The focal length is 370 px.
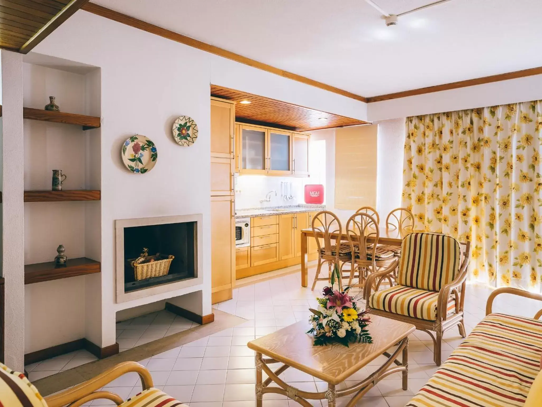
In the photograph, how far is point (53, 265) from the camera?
2653 millimetres

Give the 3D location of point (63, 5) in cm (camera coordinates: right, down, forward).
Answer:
(-96, -92, 173)

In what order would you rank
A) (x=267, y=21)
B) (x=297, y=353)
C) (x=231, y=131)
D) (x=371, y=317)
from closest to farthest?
(x=297, y=353) → (x=371, y=317) → (x=267, y=21) → (x=231, y=131)

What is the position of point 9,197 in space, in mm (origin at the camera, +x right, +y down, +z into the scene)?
(-1561, -37, 2223)

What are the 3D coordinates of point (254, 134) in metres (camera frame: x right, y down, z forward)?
(-0.23, -1.01, 5.41)

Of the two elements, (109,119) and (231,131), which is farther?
(231,131)

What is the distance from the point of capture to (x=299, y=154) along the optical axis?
630 centimetres

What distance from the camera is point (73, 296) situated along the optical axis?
289 cm

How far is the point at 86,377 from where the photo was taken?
2464 mm

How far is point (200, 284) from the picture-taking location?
3380 mm

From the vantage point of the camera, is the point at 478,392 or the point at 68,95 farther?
the point at 68,95

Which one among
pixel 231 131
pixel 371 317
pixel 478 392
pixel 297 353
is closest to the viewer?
pixel 478 392

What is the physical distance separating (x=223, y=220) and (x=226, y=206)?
0.16 m

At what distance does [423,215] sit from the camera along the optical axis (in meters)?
5.11

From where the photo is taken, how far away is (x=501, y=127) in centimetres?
446

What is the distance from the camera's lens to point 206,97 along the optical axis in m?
3.39

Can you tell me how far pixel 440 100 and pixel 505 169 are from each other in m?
1.18

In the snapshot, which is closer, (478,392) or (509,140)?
(478,392)

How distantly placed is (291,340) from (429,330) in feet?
3.87

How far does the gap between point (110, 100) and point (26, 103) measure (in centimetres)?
56

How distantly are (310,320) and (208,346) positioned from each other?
1.16 m

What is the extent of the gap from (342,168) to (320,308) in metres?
4.25

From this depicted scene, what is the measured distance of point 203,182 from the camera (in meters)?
3.39
